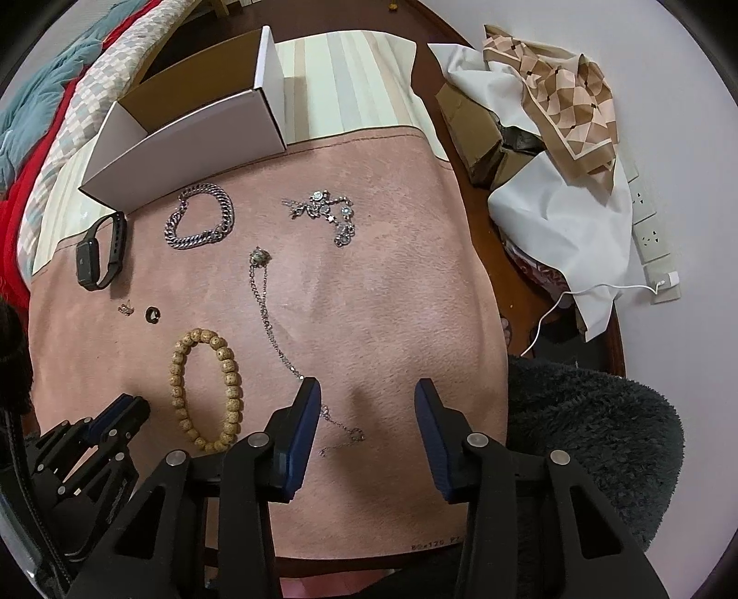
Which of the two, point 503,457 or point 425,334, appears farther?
point 425,334

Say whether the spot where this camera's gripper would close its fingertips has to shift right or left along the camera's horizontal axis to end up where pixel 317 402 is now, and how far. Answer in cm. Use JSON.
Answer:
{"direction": "left", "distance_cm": 2.1}

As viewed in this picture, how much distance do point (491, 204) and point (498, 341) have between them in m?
0.491

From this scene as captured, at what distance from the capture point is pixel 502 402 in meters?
0.176

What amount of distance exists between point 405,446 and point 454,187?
216mm

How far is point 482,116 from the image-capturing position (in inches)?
18.85

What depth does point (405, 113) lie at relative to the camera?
0.643ft

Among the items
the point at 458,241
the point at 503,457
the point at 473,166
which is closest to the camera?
the point at 503,457

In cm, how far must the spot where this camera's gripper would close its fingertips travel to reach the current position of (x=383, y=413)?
4.7

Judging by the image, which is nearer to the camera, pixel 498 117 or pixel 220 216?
pixel 220 216

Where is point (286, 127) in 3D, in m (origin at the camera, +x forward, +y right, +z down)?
(0.198, -0.068, -0.158)

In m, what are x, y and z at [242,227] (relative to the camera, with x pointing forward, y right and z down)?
(0.186, -0.090, -0.062)

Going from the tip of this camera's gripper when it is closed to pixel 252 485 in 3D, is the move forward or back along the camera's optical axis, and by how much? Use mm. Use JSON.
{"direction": "back", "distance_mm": 73}

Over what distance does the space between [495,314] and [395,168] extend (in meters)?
0.129

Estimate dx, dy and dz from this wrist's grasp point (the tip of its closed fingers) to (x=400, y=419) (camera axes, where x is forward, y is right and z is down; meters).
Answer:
(0.037, 0.020, 0.029)

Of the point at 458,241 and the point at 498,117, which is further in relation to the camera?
the point at 498,117

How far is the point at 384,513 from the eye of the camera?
0.157 meters

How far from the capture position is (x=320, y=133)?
0.195 meters

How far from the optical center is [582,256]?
42.2 centimetres

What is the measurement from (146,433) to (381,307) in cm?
21.6

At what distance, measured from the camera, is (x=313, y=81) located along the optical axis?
206mm

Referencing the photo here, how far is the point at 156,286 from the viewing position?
0.182 meters

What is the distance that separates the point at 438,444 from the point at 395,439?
0.311ft

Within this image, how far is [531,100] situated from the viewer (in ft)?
1.482

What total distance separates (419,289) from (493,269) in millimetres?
522

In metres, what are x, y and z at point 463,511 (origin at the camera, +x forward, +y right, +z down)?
(0.155, 0.068, 0.139)

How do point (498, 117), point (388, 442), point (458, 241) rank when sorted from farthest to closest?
point (498, 117), point (458, 241), point (388, 442)
